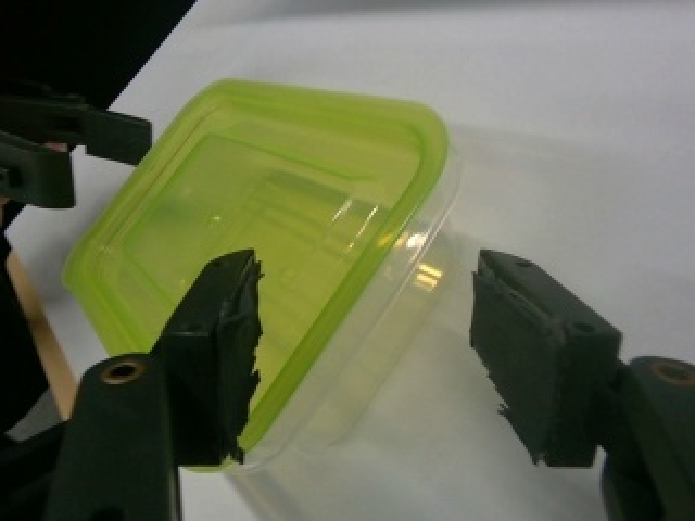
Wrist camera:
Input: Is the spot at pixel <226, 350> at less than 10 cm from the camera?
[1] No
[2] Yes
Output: 2
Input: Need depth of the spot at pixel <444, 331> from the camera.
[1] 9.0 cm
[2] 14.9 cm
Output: 2
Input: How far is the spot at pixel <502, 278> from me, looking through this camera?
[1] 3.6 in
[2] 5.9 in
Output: 1
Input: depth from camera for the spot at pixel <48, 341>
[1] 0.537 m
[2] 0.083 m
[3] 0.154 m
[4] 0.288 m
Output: 4
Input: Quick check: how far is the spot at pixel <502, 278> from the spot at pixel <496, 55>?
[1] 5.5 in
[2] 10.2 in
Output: 1
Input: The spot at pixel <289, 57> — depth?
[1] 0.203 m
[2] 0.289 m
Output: 2
